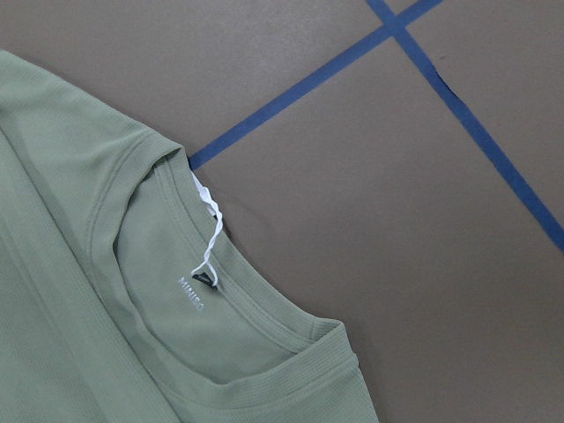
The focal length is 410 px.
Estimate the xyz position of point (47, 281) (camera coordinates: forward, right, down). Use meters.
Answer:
(0.283, -0.164, 0.050)

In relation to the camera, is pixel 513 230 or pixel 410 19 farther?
pixel 410 19

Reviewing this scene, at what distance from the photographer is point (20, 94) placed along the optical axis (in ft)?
1.01

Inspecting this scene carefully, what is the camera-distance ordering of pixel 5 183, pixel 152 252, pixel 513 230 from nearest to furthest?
pixel 513 230
pixel 152 252
pixel 5 183

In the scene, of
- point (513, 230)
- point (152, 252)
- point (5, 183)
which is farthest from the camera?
point (5, 183)

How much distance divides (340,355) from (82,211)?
20.0 cm

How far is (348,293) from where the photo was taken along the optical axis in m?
0.26

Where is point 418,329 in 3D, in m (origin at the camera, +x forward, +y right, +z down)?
(0.251, 0.083, 0.073)

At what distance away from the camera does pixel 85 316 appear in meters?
0.28

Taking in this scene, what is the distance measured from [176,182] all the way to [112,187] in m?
0.05

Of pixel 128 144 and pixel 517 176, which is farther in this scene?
pixel 128 144

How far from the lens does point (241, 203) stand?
275 mm

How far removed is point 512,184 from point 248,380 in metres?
0.21

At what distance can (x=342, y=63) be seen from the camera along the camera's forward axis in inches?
11.05

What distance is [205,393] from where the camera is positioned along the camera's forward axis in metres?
0.26

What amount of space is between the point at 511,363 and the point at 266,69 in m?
0.24

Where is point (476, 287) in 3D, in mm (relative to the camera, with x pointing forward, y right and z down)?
(250, 119, 48)

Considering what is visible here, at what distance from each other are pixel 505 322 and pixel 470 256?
0.142 feet

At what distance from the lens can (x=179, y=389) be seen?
264 mm

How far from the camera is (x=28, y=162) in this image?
299 millimetres

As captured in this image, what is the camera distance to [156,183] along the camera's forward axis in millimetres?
280

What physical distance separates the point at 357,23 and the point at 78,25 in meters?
0.21

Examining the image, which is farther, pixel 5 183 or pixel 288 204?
pixel 5 183
